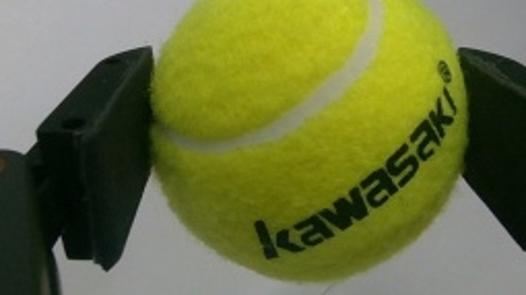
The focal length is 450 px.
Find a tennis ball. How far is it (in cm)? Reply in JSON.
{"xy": [312, 120], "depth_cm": 8.0}
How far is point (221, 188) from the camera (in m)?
0.087
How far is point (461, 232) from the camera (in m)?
0.242
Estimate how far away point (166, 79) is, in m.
0.096
